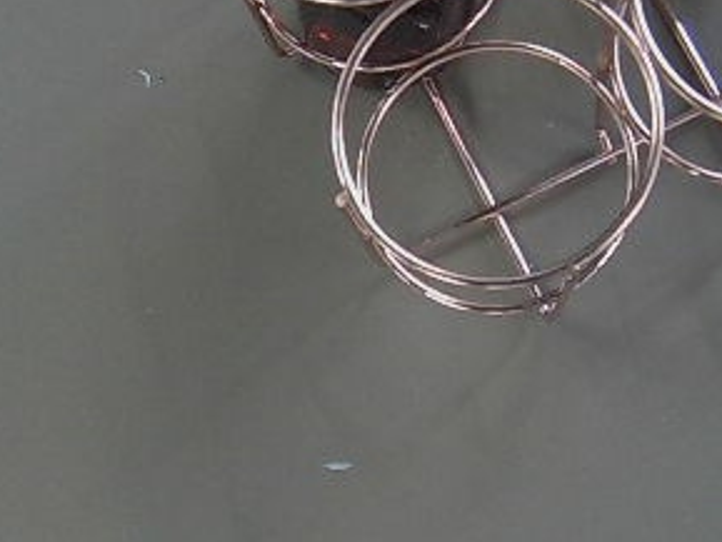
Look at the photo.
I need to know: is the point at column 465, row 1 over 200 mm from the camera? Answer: Yes.
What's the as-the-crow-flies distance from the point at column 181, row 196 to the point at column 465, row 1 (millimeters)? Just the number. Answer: 130
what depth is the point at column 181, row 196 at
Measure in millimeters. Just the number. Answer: 434
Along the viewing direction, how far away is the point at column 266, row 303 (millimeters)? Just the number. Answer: 424
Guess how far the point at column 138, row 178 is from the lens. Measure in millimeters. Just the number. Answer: 436
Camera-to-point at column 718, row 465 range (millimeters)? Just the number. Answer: 398
